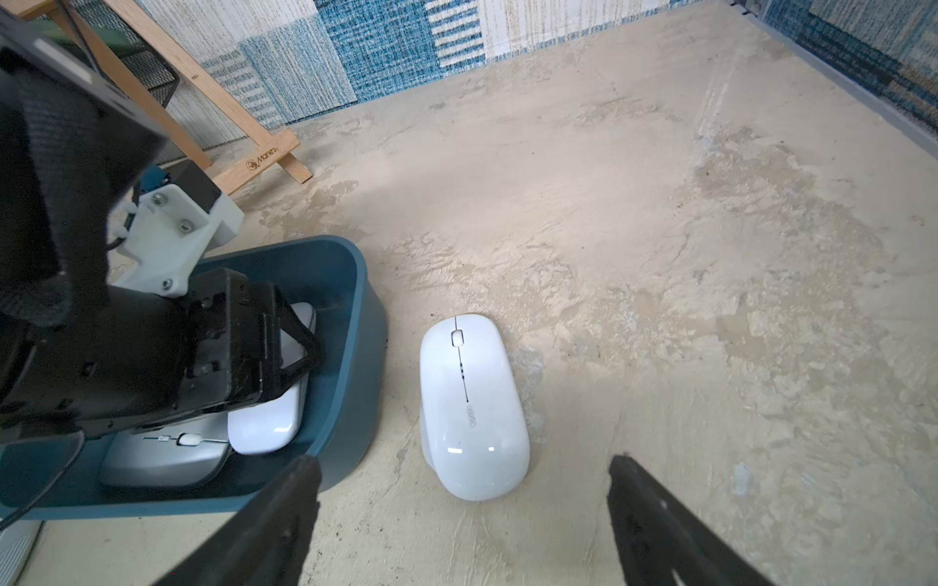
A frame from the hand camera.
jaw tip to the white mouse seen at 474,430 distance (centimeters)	9.1
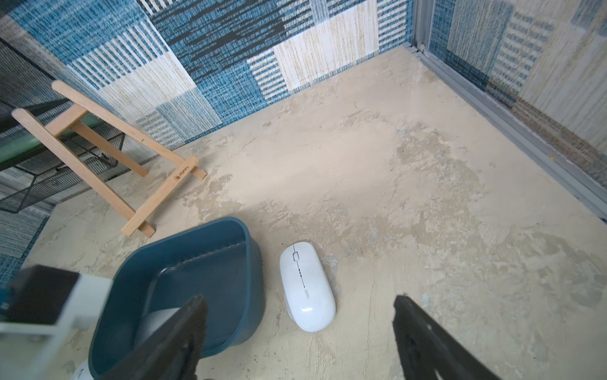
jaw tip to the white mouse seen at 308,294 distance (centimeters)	18.9
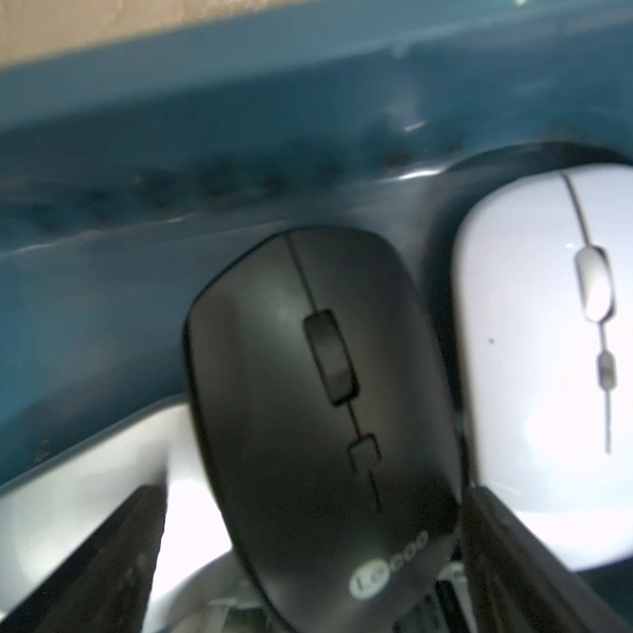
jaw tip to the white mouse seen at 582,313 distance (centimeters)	7.4
